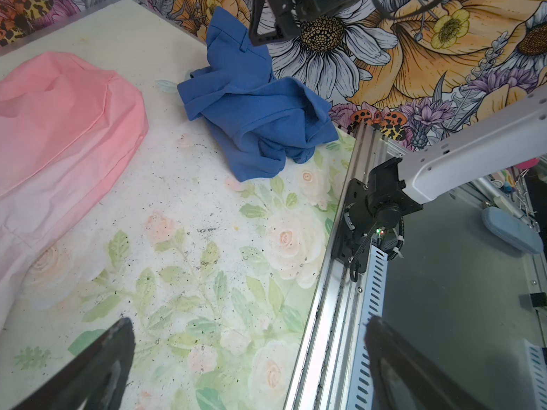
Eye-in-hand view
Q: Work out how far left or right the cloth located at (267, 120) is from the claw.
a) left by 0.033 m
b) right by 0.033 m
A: b
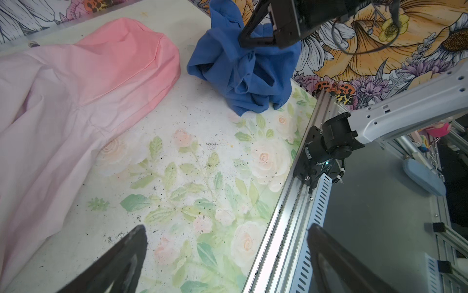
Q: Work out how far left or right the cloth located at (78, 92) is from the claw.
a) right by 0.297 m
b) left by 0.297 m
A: b
